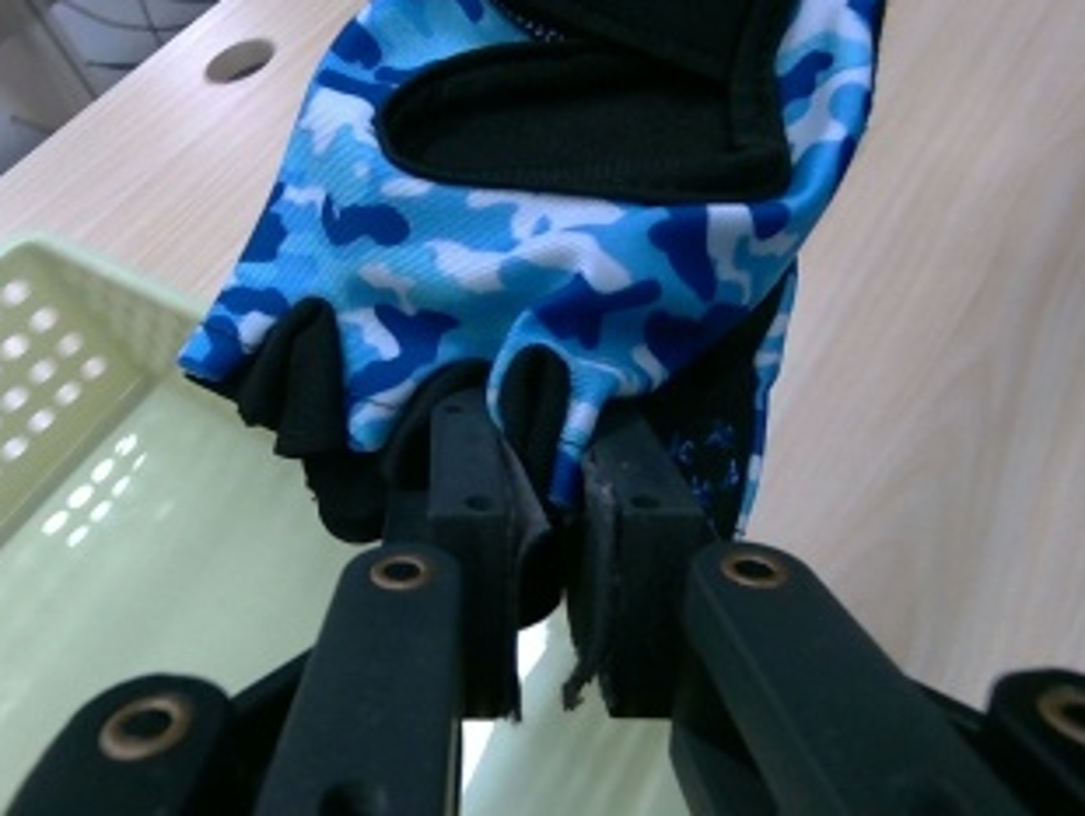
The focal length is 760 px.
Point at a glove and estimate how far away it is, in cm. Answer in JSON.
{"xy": [568, 152], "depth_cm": 9.5}
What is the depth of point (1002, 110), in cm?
31.2
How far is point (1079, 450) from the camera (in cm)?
22.9
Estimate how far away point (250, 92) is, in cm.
46.2
